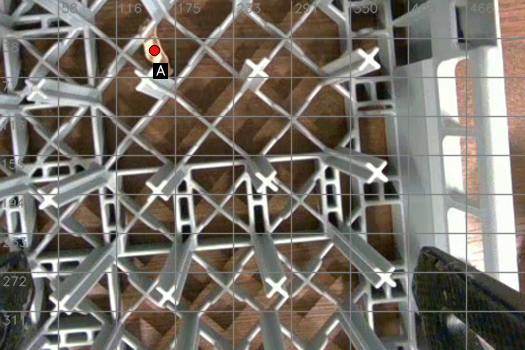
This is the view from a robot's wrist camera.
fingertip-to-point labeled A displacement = 5.0 cm to the left, 0.2 cm up and 20.3 cm forward
